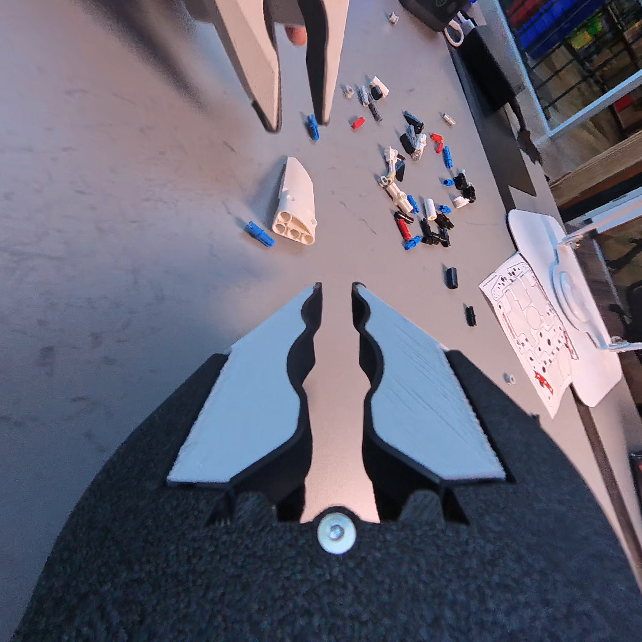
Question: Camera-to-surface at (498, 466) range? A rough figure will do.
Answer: 6 centimeters.

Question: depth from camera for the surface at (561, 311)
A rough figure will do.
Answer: 35 centimeters.

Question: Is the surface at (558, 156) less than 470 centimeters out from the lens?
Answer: Yes.

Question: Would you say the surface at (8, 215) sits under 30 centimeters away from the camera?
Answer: Yes.

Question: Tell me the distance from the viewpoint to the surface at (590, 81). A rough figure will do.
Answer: 374 centimeters.

